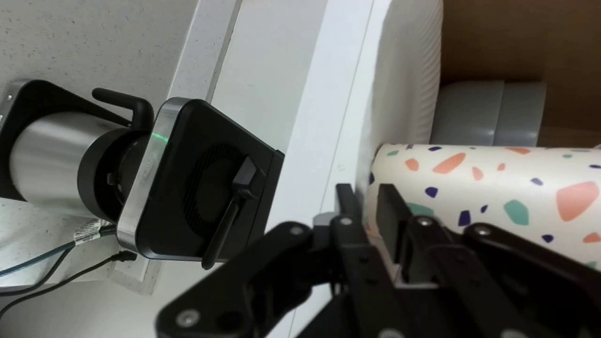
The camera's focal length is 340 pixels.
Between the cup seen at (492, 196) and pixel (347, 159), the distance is 7.6 cm.
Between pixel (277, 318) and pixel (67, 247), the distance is 60.3 cm.
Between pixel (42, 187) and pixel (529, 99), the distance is 58.4 cm.
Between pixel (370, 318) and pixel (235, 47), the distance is 73.2 cm.
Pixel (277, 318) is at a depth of 11.1 cm.
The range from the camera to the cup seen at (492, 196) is 15.6 cm.
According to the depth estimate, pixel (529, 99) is 32.6 cm from the camera.
